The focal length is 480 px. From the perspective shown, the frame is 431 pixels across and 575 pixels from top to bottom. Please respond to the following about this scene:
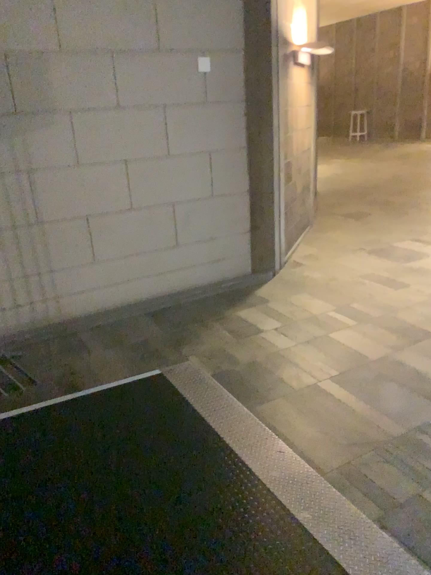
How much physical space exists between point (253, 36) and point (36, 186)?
2241mm

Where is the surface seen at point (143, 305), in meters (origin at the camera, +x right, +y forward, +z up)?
(-0.63, 4.21, -0.21)

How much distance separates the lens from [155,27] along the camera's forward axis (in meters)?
3.73

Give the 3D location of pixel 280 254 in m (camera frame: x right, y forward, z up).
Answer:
(0.68, 4.92, 0.28)

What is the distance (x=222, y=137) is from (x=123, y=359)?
2.19m

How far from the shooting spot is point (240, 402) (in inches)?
108

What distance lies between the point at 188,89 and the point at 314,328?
2223mm

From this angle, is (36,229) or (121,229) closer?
(36,229)

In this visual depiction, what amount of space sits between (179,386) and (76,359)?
87cm

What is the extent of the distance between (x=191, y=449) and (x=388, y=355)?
1531 mm

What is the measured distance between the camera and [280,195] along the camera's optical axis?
478 cm

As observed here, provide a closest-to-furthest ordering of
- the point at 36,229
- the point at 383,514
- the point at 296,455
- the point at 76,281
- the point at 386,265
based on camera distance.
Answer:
the point at 383,514
the point at 296,455
the point at 36,229
the point at 76,281
the point at 386,265

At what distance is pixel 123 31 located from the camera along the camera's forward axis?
11.8ft

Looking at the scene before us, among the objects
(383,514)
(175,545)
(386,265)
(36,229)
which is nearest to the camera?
(175,545)

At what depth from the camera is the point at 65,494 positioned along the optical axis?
2.06m

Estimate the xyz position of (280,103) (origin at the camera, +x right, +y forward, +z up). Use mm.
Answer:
(618, 4449, 1662)

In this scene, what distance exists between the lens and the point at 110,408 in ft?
8.83

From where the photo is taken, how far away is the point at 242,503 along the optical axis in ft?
6.56

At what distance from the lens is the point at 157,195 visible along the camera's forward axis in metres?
4.11

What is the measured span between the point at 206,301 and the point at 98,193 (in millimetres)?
1298

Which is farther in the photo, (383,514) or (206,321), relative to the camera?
(206,321)

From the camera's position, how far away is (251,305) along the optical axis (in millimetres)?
4070

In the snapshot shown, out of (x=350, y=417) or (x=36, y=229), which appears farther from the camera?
(x=36, y=229)
